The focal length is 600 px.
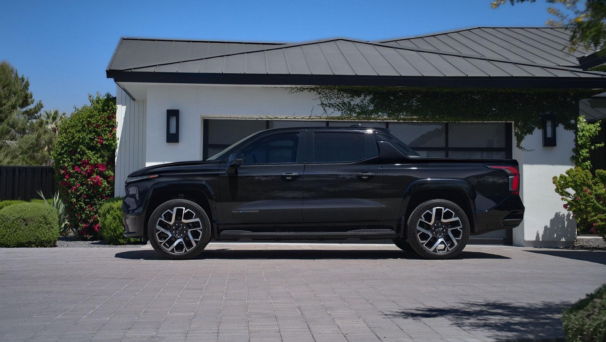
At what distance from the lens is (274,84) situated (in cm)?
1180

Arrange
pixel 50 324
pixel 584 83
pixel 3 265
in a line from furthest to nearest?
pixel 584 83 > pixel 3 265 > pixel 50 324

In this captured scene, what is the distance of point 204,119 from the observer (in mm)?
12438

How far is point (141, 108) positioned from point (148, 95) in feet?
4.27

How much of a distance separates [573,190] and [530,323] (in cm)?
818

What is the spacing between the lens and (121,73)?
1145cm

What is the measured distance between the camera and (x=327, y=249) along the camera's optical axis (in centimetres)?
1105

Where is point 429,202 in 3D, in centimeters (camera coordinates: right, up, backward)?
(189, -47, -892)

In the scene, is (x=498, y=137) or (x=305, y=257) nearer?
(x=305, y=257)

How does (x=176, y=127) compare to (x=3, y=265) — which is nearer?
(x=3, y=265)

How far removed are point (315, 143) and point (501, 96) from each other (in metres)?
5.18

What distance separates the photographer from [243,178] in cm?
876

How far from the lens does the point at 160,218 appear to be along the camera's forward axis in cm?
868

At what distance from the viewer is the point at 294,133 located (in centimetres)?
916

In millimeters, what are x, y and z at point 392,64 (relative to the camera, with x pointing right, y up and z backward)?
(1888, 2261, -12609)

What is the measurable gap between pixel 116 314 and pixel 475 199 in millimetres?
5786

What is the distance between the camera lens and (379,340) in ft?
14.0

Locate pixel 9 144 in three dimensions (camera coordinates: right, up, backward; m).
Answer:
(-22.76, 2.05, -46.28)

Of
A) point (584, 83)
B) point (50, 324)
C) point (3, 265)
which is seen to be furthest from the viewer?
point (584, 83)

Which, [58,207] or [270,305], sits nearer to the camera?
[270,305]

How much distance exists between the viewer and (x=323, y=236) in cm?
877

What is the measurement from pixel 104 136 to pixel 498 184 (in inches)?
318

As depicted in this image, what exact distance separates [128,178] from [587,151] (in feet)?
30.1
